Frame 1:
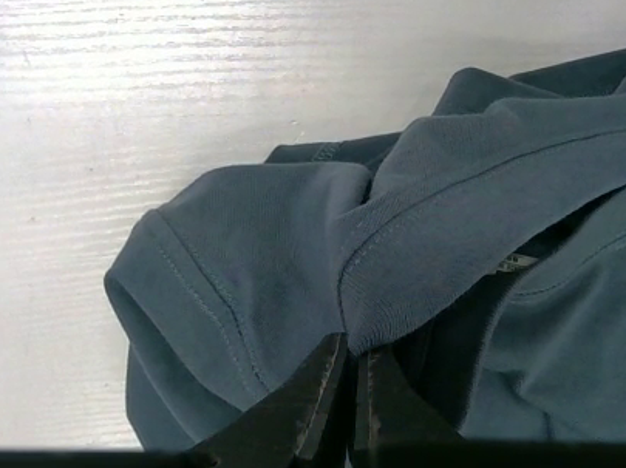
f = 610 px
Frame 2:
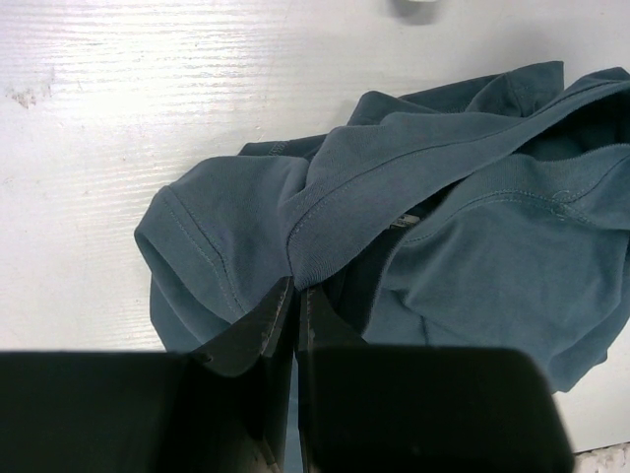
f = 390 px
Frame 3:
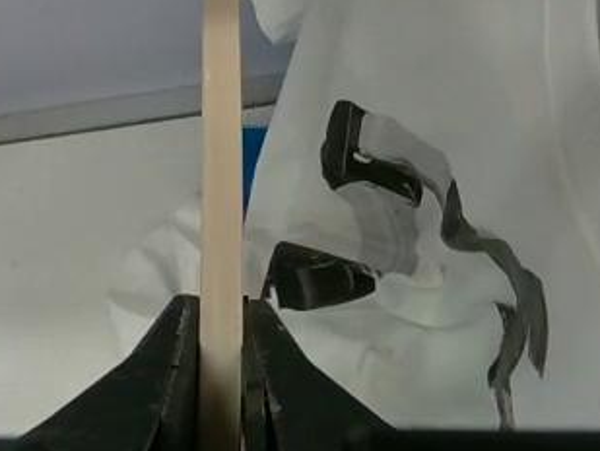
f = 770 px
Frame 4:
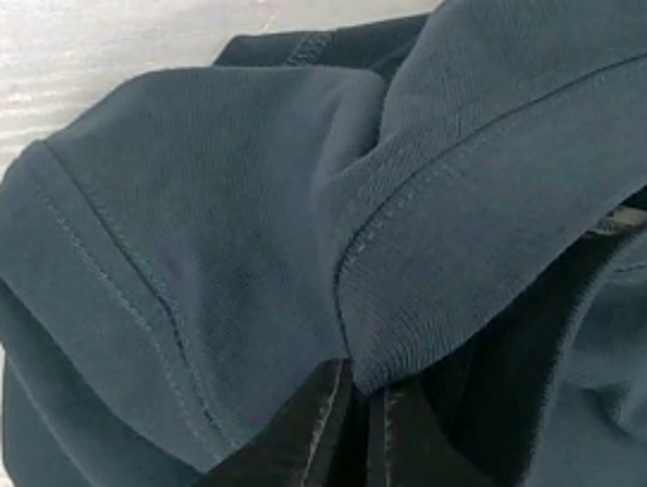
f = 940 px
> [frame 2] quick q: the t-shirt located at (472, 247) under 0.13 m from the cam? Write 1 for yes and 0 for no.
0
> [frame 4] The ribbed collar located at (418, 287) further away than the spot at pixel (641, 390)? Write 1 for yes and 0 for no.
0
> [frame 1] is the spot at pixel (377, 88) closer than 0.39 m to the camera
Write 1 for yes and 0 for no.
1
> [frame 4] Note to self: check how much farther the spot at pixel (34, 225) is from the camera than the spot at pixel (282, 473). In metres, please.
0.092
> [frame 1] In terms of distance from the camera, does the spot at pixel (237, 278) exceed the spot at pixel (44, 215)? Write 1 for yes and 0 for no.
0
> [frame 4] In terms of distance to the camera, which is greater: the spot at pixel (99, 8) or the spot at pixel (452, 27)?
spot at pixel (99, 8)
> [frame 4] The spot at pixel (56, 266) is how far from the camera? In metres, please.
0.184
